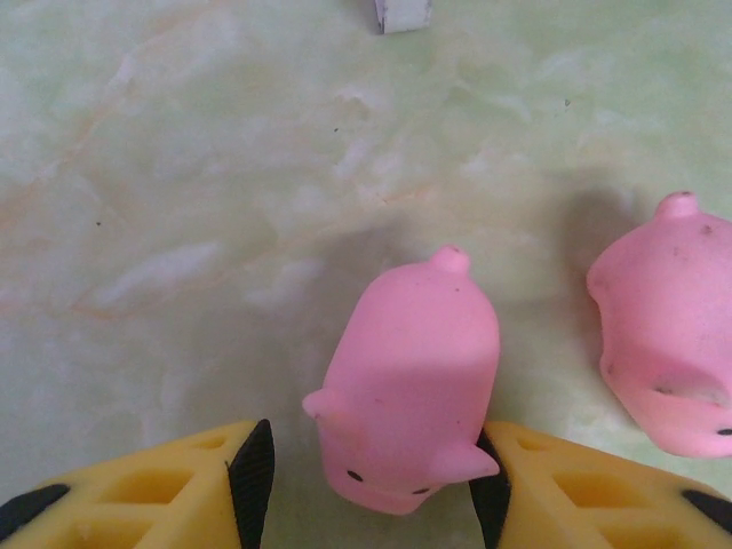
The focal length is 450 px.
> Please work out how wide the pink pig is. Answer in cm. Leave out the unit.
3.4
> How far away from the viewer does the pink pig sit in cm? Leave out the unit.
7.4
